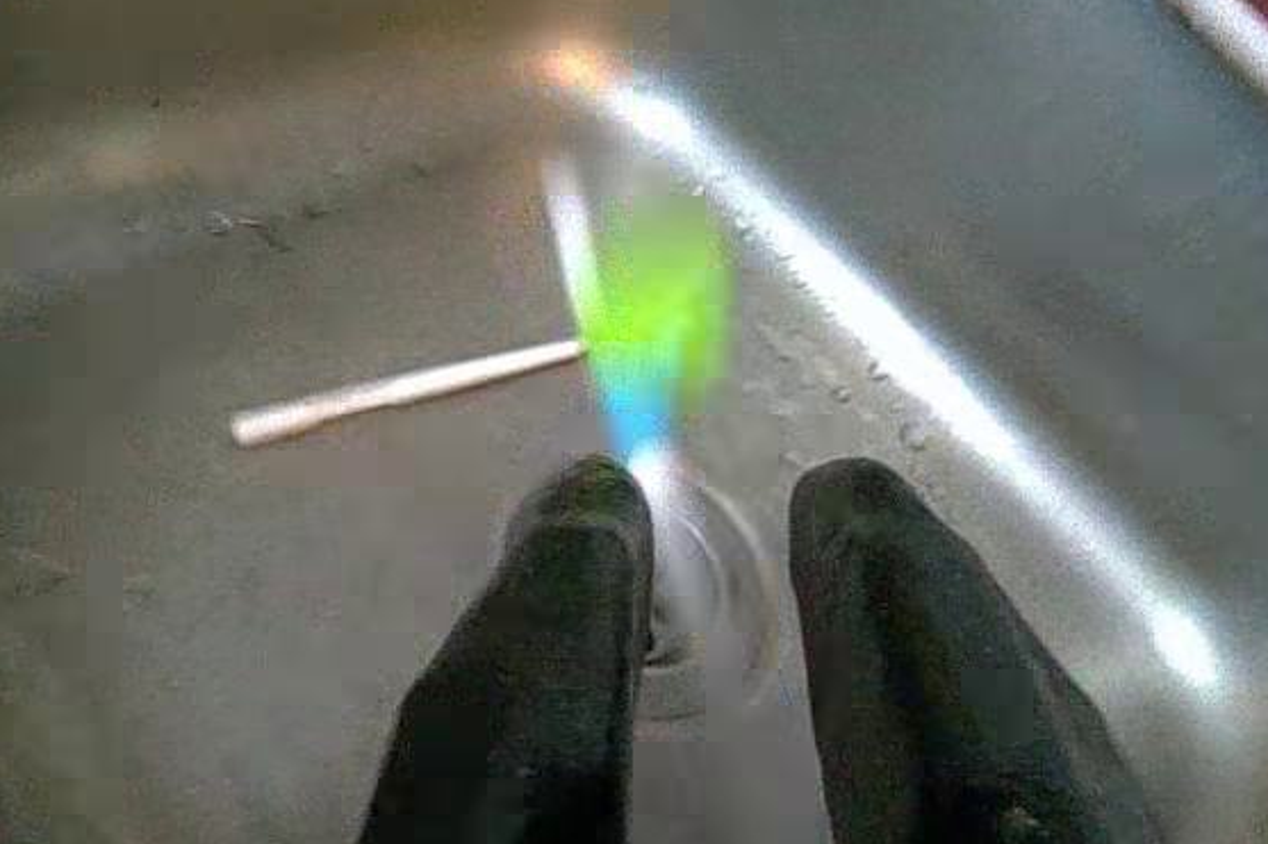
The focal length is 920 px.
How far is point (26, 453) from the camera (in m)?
0.23
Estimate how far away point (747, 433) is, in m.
0.31
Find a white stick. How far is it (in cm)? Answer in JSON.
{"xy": [265, 426], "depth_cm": 25.0}
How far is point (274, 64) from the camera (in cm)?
26.9
